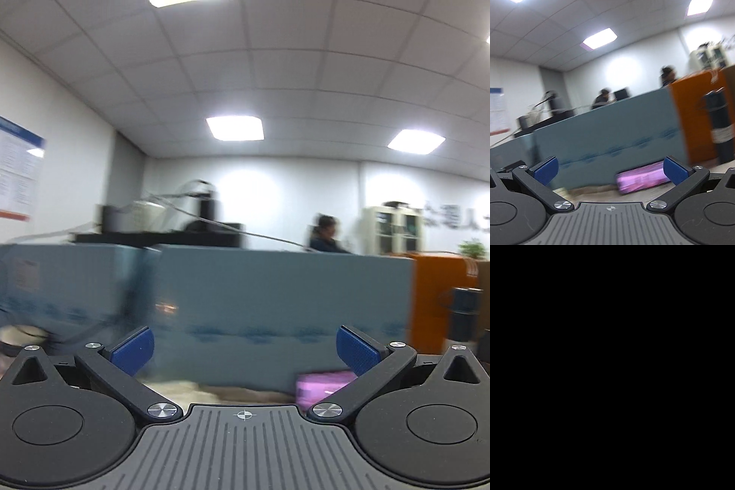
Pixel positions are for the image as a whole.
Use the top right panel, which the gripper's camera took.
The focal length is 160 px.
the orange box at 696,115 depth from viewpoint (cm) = 44.3
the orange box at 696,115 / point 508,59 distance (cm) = 323.2
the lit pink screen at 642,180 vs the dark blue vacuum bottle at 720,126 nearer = dark blue vacuum bottle
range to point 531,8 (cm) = 154.5
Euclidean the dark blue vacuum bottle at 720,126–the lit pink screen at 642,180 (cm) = 27.2
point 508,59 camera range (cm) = 247.0
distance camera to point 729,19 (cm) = 272.7
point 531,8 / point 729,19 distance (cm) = 440.3
